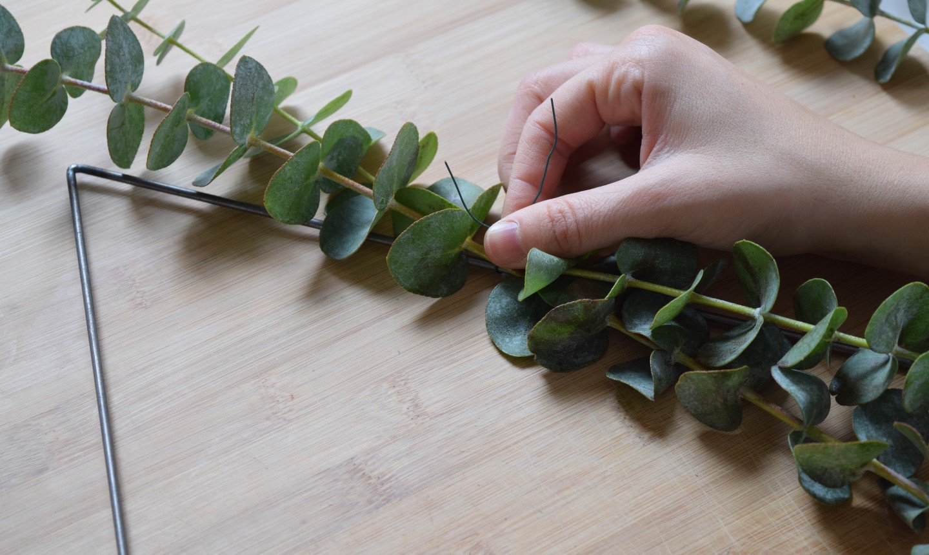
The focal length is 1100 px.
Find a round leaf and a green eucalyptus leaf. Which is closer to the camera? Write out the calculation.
Round leaf: pixel (250, 99), depth ≈ 38.9 cm
Green eucalyptus leaf: pixel (836, 460), depth ≈ 33.2 cm
Comparison: 33.2 < 38.9
Closer: green eucalyptus leaf
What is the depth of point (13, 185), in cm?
43.6
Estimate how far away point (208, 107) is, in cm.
41.4
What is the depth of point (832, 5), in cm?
47.4
